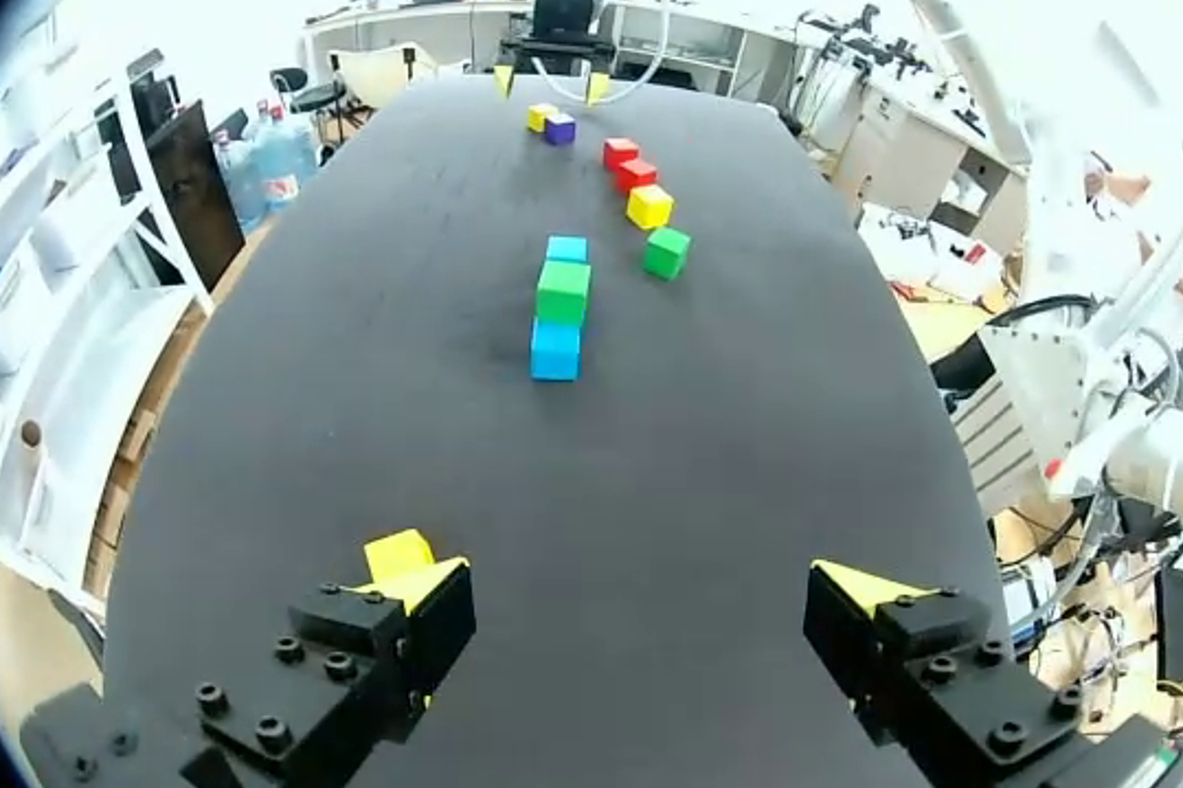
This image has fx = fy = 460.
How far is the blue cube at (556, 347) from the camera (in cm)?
30.7
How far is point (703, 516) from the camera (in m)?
0.27
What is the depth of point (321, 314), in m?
0.31
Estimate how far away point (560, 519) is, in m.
0.26
